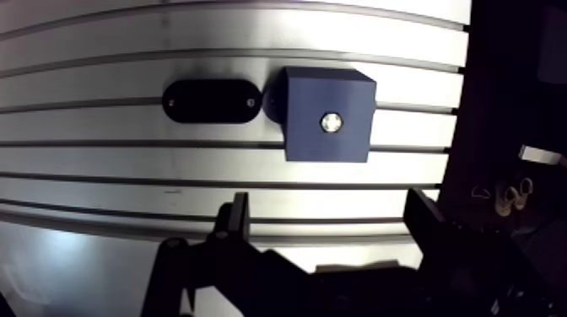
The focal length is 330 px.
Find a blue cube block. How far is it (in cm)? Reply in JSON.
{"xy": [308, 96], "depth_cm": 25.9}
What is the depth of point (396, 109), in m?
0.340
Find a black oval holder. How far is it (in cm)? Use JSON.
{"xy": [212, 101], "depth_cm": 31.7}
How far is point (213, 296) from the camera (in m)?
0.443
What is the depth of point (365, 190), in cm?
37.7
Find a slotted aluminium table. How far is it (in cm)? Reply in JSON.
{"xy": [101, 164], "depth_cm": 36.2}
